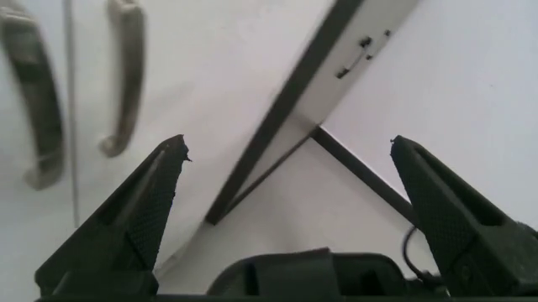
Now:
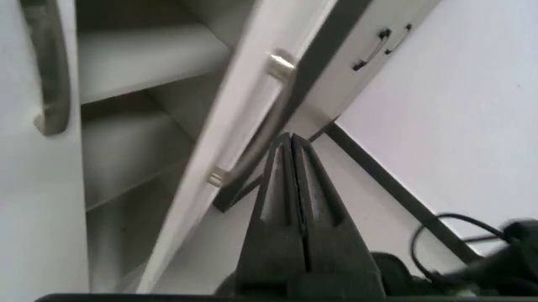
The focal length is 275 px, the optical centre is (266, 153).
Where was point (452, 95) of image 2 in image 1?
[432, 96]
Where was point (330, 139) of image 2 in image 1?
[317, 144]
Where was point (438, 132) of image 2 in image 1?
[421, 133]
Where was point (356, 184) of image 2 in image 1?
[345, 188]
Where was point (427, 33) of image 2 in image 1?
[405, 38]
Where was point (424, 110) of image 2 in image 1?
[406, 112]
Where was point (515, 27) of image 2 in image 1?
[487, 30]
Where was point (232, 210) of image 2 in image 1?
[224, 222]
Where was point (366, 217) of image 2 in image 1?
[356, 220]
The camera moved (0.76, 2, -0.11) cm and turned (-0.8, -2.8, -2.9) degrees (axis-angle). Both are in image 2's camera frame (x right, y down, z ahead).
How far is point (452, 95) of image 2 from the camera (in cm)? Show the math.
In image 1: (432, 96)
Lens distortion: small
Corrected for the turn = (432, 96) rotated by (0.8, 2.8, 2.9) degrees = (454, 99)
Parallax in y = 99 - 95 = 4 px, too small to triangulate
Depth by eye ≈ 109.7 cm
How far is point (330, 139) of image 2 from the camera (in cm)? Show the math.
In image 1: (317, 144)
Lens distortion: small
Corrected for the turn = (317, 144) rotated by (0.8, 2.8, 2.9) degrees = (332, 143)
Parallax in y = 143 - 139 = 4 px, too small to triangulate
Depth by eye ≈ 142.1 cm
